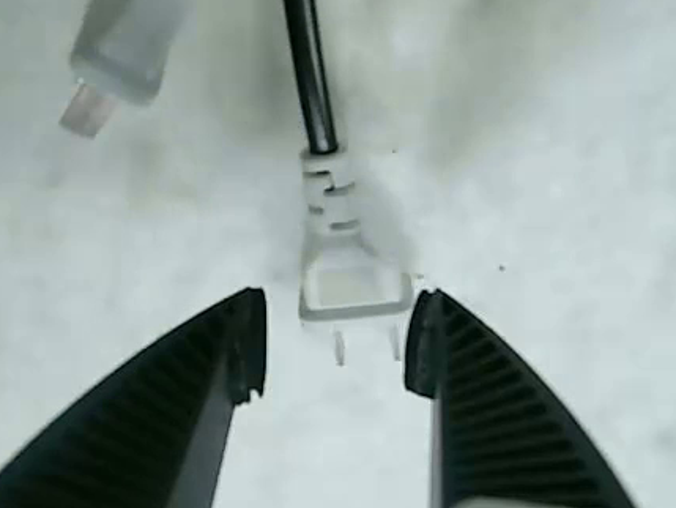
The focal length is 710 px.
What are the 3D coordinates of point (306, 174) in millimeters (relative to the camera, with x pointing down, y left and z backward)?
(-15, 6, -136)

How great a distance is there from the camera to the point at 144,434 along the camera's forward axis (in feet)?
0.314

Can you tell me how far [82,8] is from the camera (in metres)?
0.123

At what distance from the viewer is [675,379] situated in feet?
0.503

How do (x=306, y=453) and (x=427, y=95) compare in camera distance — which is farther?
(x=306, y=453)

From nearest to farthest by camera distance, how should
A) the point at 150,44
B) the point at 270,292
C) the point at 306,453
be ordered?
the point at 150,44 → the point at 270,292 → the point at 306,453

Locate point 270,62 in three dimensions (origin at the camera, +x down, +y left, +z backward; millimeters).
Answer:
(-34, 12, -125)

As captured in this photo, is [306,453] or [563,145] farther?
[306,453]

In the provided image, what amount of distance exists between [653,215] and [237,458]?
11.3 centimetres

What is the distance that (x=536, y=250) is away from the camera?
0.461 feet

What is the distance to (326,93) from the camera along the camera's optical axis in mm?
125

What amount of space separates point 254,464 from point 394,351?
0.173 feet

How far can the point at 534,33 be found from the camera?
0.388 ft

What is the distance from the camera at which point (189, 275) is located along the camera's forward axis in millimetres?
153

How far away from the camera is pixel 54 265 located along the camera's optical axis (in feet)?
0.510

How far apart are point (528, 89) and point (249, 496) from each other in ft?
0.415

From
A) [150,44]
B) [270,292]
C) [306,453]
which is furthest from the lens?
[306,453]

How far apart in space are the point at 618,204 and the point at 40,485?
106 mm

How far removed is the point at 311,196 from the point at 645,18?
0.065 meters

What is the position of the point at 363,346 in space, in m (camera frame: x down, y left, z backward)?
(0.020, -0.006, -0.158)

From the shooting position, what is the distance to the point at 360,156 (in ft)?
0.439

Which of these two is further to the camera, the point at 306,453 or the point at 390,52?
the point at 306,453

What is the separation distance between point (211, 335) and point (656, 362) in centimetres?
9.3
